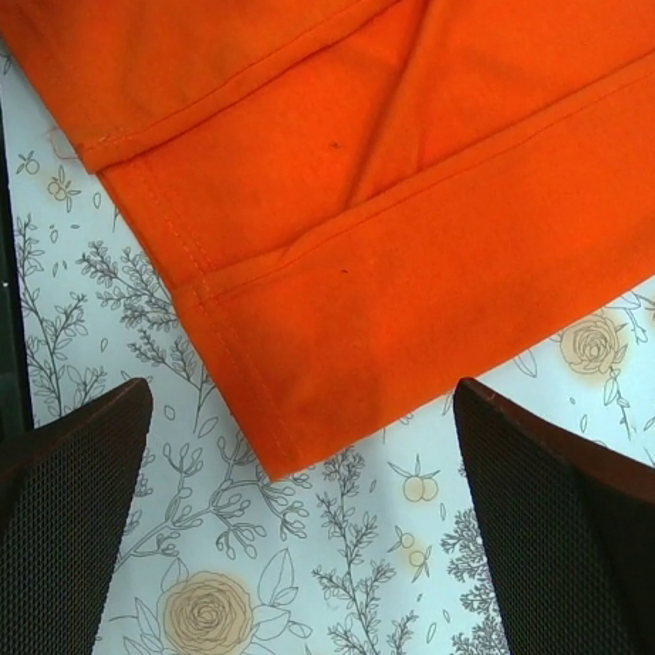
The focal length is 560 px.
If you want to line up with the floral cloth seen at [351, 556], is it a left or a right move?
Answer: right
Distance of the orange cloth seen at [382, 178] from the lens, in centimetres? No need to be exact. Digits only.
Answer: 23
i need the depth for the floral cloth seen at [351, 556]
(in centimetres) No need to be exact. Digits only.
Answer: 24
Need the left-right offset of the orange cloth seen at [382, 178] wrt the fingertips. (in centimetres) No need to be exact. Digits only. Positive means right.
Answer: 3
